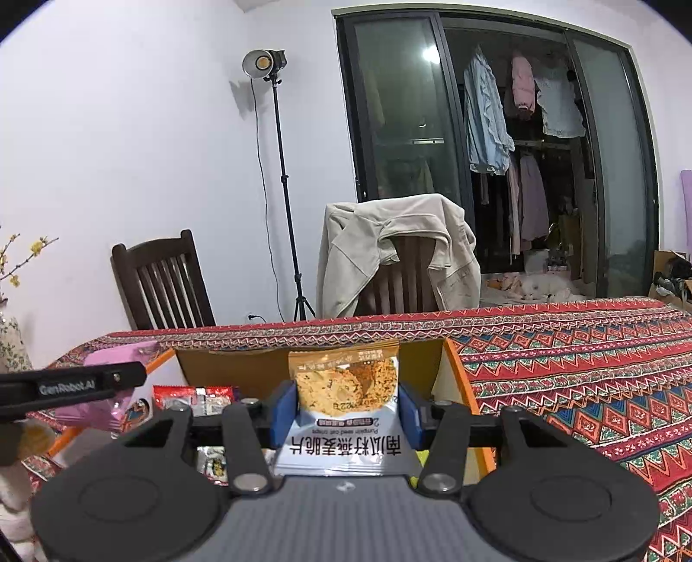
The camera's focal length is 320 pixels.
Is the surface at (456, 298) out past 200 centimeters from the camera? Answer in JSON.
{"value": false}
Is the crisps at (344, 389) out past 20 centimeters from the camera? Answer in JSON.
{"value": false}
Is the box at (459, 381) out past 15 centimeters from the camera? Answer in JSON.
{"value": true}
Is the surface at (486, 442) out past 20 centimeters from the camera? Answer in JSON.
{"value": false}
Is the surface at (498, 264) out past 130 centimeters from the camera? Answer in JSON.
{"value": true}
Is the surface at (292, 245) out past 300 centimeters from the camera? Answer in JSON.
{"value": false}
